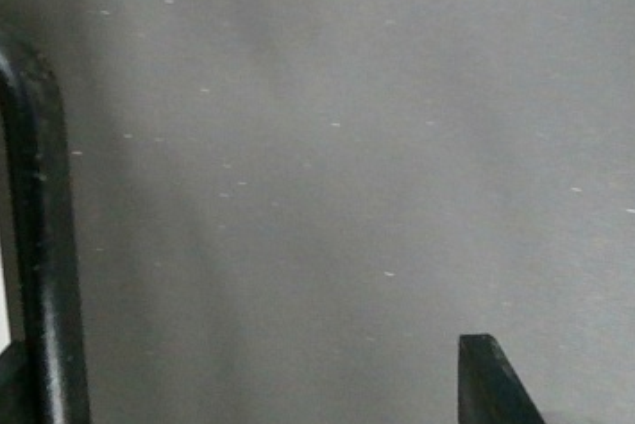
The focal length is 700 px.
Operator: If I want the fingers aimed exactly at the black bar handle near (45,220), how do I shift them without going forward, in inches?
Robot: Go 1.6 inches to the left and 1.8 inches up.
